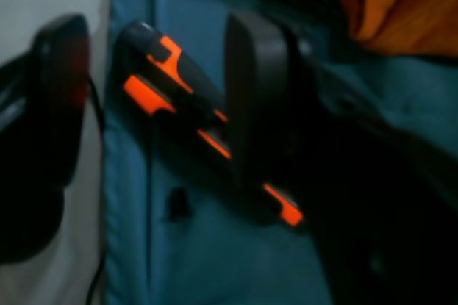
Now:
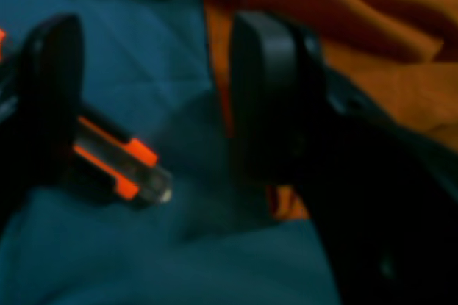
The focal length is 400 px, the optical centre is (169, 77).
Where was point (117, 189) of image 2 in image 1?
[283, 215]
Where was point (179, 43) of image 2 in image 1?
[349, 68]
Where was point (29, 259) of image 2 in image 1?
[190, 266]
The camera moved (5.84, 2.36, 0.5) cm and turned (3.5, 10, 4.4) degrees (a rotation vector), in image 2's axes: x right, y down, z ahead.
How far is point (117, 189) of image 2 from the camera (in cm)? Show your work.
Match in image 1: (283, 215)
Lens distortion: small
Without the rotation = (283, 215) rotated by (-3.5, -10, -4.4) degrees = (223, 231)
Shift in x = 223 − 117 = 106 px
Pixels from centre = 223 − 169 = 54 px
Depth = (focal length × move right − pixels from centre × move ahead) / shift = (400 × 5.84 − 54 × 0.5) / 106 = (2336 − 27) / 106 = 2309 / 106 = 21.8 cm
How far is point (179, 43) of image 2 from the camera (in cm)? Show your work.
Match in image 1: (349, 68)
Lens distortion: small
Without the rotation = (349, 68) rotated by (-3.5, -10, -4.4) degrees = (270, 82)
Shift in x = 270 − 179 = 91 px
Pixels from centre = 270 − 169 = 101 px
Depth = (focal length × move right − pixels from centre × move ahead) / shift = (400 × 5.84 − 101 × 0.5) / 91 = (2336 − 50.5) / 91 = 2285.5 / 91 = 25.1 cm
